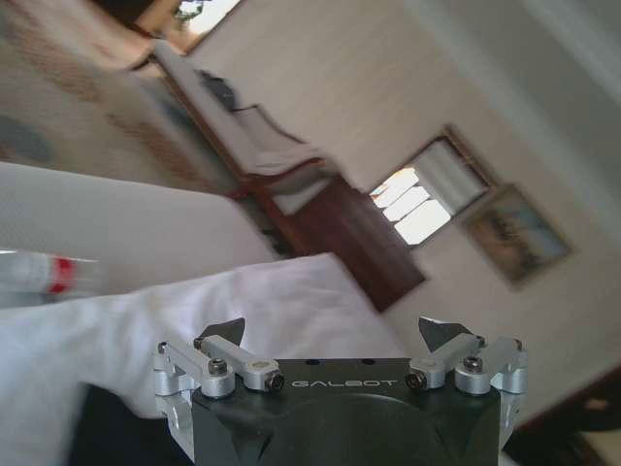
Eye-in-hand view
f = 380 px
What distance is pixel (459, 80) from the camera at? -> 3.45m
What's the camera depth reading for pixel (557, 17)? -> 2.37m
What's the distance to pixel (294, 141) from the camera position? -> 3.70m
For the log: distance between pixel (560, 72) and pixel (459, 80)? -> 0.92m
How far off is pixel (560, 72) from whoever took this picture? -> 2.67m
How far does pixel (454, 244) lie from the point of view of this shot? -> 3.50m
